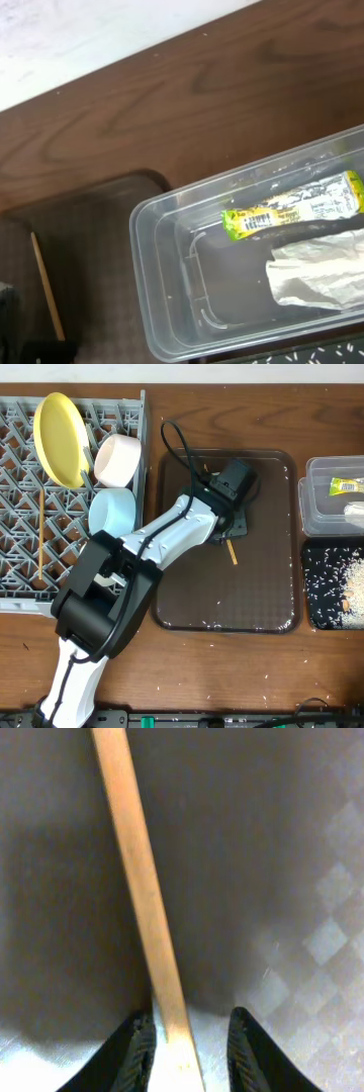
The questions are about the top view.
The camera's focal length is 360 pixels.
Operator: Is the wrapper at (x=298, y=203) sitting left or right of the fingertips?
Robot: The wrapper at (x=298, y=203)? right.
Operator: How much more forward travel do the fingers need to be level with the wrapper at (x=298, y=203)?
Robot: Around 22.8 cm to go.
